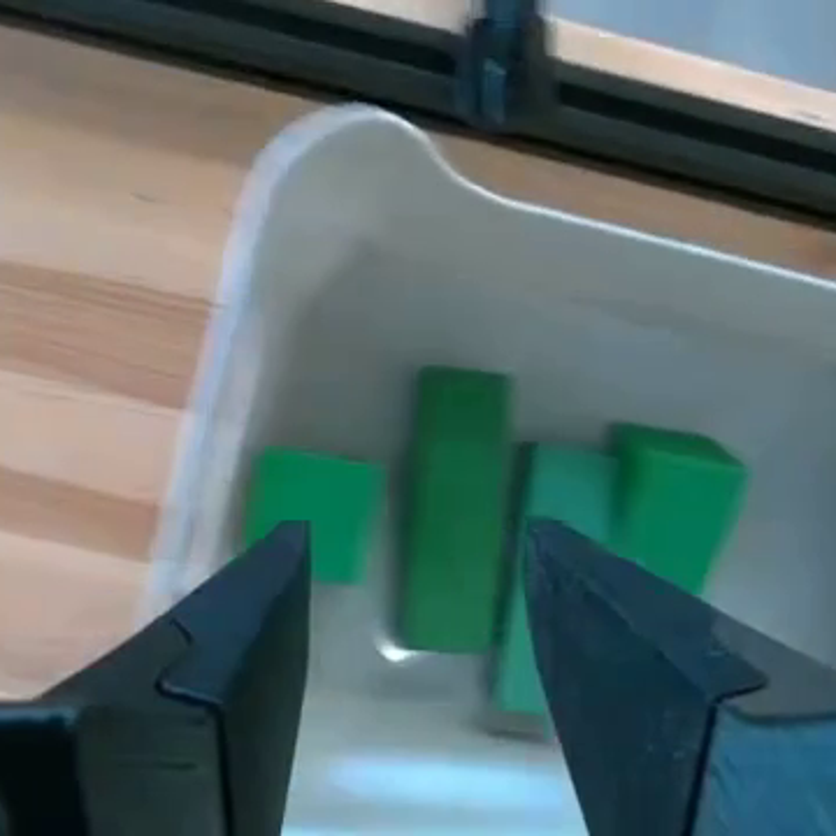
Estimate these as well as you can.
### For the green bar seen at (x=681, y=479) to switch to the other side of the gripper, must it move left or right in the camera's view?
Left

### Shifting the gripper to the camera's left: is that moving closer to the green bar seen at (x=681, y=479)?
No

